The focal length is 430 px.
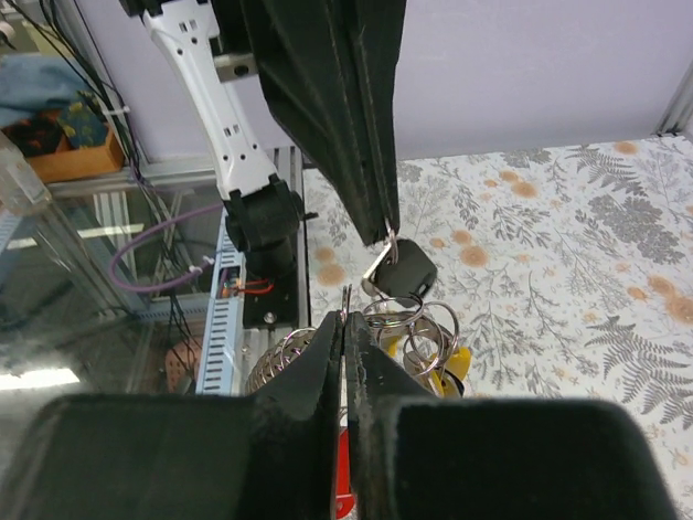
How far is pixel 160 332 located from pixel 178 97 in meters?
0.41

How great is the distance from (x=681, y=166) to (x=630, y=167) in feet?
0.27

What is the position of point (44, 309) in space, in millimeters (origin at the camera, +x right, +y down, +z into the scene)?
(-408, 67, 577)

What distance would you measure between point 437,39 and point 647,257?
45.4 cm

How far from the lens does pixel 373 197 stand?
14.6 cm

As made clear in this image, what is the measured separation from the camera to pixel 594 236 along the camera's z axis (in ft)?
2.04

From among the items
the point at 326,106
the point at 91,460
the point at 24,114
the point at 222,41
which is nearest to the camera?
the point at 91,460

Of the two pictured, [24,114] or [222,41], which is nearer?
[222,41]

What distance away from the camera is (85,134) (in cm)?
78.0

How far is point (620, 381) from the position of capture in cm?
46.9

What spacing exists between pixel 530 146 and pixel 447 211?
315 millimetres

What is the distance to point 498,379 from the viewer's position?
1.569 ft

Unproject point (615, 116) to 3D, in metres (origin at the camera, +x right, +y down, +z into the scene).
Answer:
(0.515, -0.275, 0.821)

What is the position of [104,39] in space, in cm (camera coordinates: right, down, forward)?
(-36.1, -32.9, 64.2)

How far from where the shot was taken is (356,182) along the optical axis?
14.3 cm

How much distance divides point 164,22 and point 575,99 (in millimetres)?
708

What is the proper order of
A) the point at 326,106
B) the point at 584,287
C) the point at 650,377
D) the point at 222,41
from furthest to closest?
the point at 584,287 → the point at 650,377 → the point at 222,41 → the point at 326,106

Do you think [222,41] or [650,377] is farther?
[650,377]

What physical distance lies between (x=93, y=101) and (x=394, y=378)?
94.2cm

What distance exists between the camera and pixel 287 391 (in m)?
0.08

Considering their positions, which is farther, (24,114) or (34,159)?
(24,114)

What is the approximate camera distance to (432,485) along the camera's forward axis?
30mm

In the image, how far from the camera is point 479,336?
517mm
